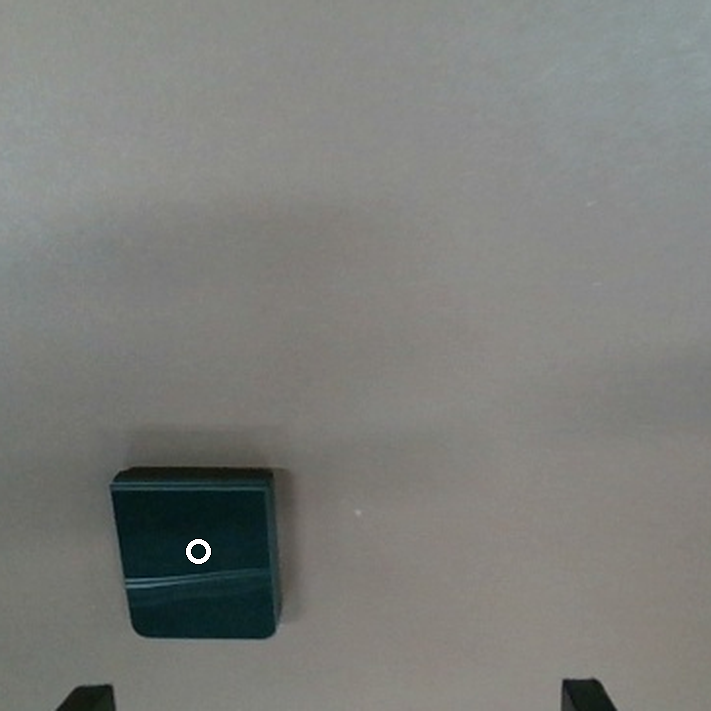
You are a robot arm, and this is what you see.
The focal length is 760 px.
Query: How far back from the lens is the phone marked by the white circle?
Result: 340mm.
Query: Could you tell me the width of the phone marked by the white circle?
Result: 71mm.
